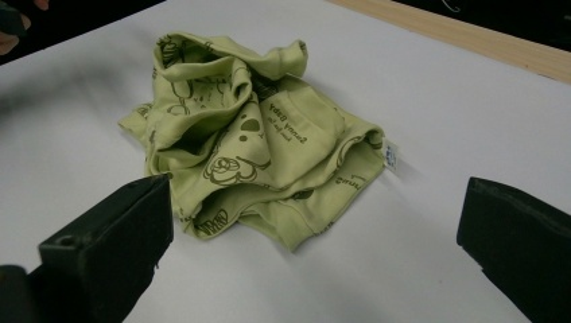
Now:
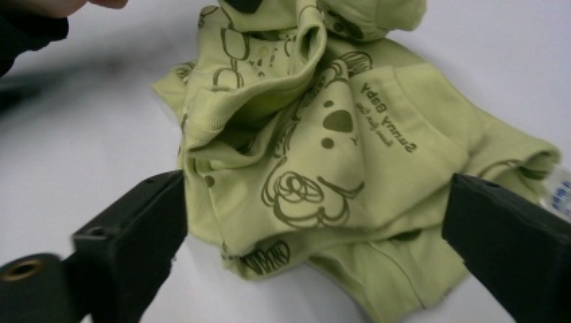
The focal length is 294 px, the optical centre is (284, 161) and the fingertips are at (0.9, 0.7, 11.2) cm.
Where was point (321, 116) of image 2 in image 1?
[240, 124]
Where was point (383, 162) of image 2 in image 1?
[285, 150]
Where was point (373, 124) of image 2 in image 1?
[278, 128]
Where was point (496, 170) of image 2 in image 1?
[348, 144]
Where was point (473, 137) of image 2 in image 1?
[338, 128]
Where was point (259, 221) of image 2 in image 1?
[201, 188]
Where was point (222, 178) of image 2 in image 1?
[179, 173]
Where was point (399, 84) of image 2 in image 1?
[291, 101]
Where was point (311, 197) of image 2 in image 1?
[232, 167]
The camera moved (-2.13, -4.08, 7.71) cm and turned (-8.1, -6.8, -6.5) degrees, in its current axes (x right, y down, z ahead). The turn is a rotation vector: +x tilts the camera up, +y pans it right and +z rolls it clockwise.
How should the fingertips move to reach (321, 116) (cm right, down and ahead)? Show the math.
In image 1: (240, 124)
Lens distortion: small
With the camera's turn undone = (240, 124) rotated by (8.1, 6.8, 6.5) degrees = (281, 78)
Parallax in x = 281 - 321 = -40 px
Pixels from centre = 281 - 284 = -3 px
Depth = (focal length × move right - pixels from centre × move ahead) / parallax = (294 × (-2.13) - (-3) × 7.71) / (-40) = (-626.22 - (-23.13)) / (-40) = -603.09 / (-40) = 15.1 cm
Right of the camera = (x - centre x) × depth / focal length = (321 - 284) × 15.1 / 294 = 1.9 cm
Down from the camera = (y - centre y) × depth / focal length = (116 - 161) × 15.1 / 294 = -2.3 cm
Offset = (right, down, depth) - fingertips = (1.9, -2.3, 15.1) - (0.9, 0.7, 11.2) = (1.0, -3.0, 3.9) cm
If I closed now, would that point be between the fingertips? no
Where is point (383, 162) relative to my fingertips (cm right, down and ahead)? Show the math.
In image 1: (285, 150)
Lens distortion: small
With the camera's turn undone = (285, 150) rotated by (8.1, 6.8, 6.5) degrees = (324, 110)
Parallax in x = 324 - 383 = -59 px
Pixels from centre = 324 - 284 = 40 px
Depth = (focal length × move right - pixels from centre × move ahead) / parallax = (294 × (-2.13) - 40 × 7.71) / (-59) = (-626.22 - 308.4) / (-59) = -934.62 / (-59) = 15.8 cm
Right of the camera = (x - centre x) × depth / focal length = (383 - 284) × 15.8 / 294 = 5.3 cm
Down from the camera = (y - centre y) × depth / focal length = (162 - 161) × 15.8 / 294 = 0.1 cm
Offset = (right, down, depth) - fingertips = (5.3, 0.1, 15.8) - (0.9, 0.7, 11.2) = (4.4, -0.6, 4.6) cm
If I closed now, would that point be between the fingertips? no
